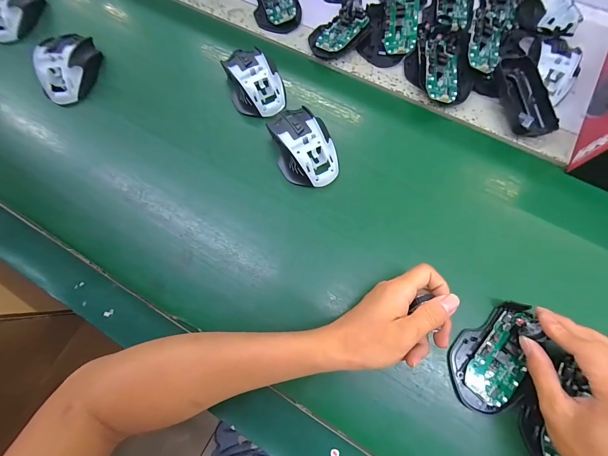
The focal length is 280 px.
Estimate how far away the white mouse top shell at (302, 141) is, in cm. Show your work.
Opposite edges: (293, 109), (317, 187)
Actual size ≈ 10.3 cm
Size in pixels = √((317 − 293)² + (187 − 109)²) = 82 px
Distance from the camera = focal length × actual size / size in pixels = 280 × 10.3 / 82 = 35.2 cm
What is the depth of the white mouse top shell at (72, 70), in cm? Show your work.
Opposite edges: (67, 33), (67, 105)
Actual size ≈ 10.6 cm
Size in pixels = 105 − 33 = 72 px
Distance from the camera = focal length × actual size / size in pixels = 280 × 10.6 / 72 = 41.2 cm
